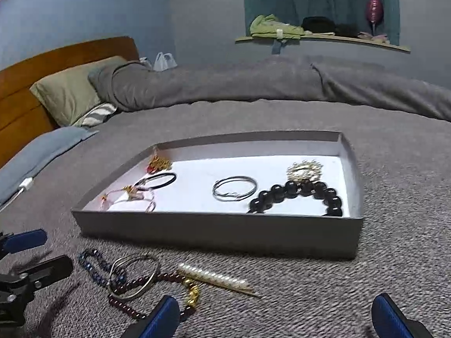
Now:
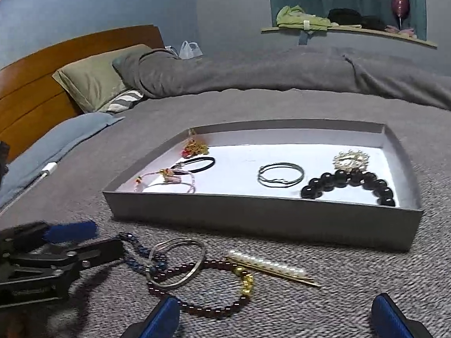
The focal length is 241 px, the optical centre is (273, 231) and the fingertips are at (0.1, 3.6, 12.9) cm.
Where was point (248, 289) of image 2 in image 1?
[193, 300]
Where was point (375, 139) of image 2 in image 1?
[332, 147]
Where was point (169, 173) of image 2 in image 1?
[132, 190]
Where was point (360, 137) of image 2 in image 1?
[317, 146]
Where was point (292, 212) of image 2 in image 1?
[238, 226]
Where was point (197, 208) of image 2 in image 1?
[154, 225]
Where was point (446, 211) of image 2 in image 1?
[400, 215]
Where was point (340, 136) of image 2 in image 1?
[297, 146]
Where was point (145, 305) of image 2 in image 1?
[106, 316]
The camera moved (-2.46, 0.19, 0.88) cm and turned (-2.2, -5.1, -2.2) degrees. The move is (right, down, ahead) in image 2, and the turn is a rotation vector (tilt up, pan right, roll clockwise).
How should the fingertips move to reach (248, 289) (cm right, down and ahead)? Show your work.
Match in image 1: (193, 300)
Lens distortion: too large to triangulate
Estimated depth ≈ 13.9 cm
Right of the camera = (x − centre x) × depth / focal length = (248 − 273) × 13.9 / 241 = -1.4 cm
Down from the camera = (y − centre y) × depth / focal length = (289 − 231) × 13.9 / 241 = 3.3 cm
From the fingertips = (right, down, depth) − fingertips = (-1.4, 3.3, 13.9) − (0.1, 3.6, 12.9) = (-1.5, -0.3, 1.0) cm
Between the fingers? maybe
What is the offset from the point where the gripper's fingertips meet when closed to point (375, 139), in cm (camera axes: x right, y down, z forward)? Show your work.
Match in image 1: (332, 147)
Lens distortion: too large to triangulate
Estimated depth ≈ 27.6 cm
Right of the camera ≈ 13.3 cm
Down from the camera ≈ -12.0 cm
From the fingertips = (right, down, depth) − fingertips = (13.3, -12.0, 27.6) − (0.1, 3.6, 12.9) = (13.2, -15.6, 14.7) cm
Between the fingers? no
